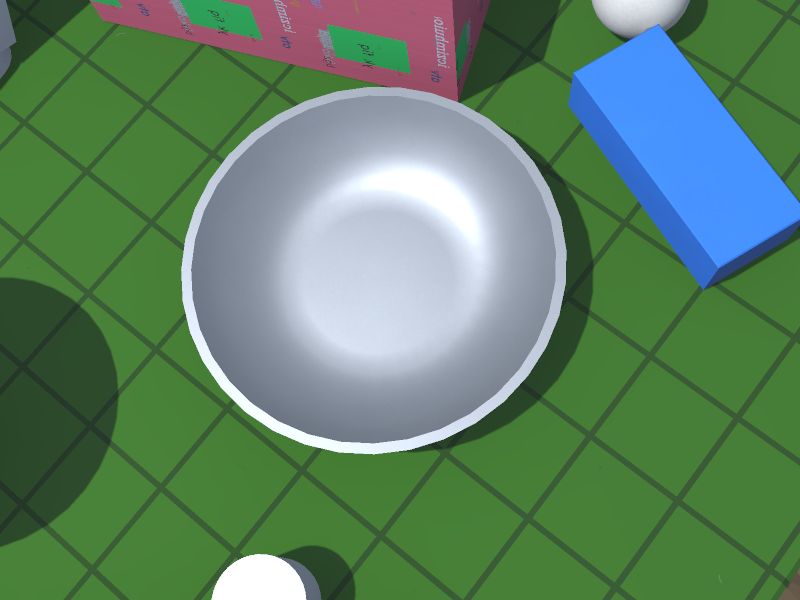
**Question:** Please report the distance between the lens and the bowl @ (373, 270).
A. 31 cm
B. 21 cm
**Answer:** A

**Question:** Compute the depth of the block @ (683, 156) in camera coordinates.
A. 96 cm
B. 16 cm
C. 29 cm
D. 53 cm
**Answer:** C

**Question:** distance the block @ (683, 156) and the bowl @ (373, 270)
A. 16 cm
B. 6 cm
C. 10 cm
D. 25 cm
**Answer:** C

**Question:** what is distance of pixel (310, 232) to the camera
A. 66 cm
B. 141 cm
C. 31 cm
**Answer:** C

**Question:** depth from camera for pixel (304, 378)
A. 7 cm
B. 30 cm
C. 14 cm
**Answer:** B

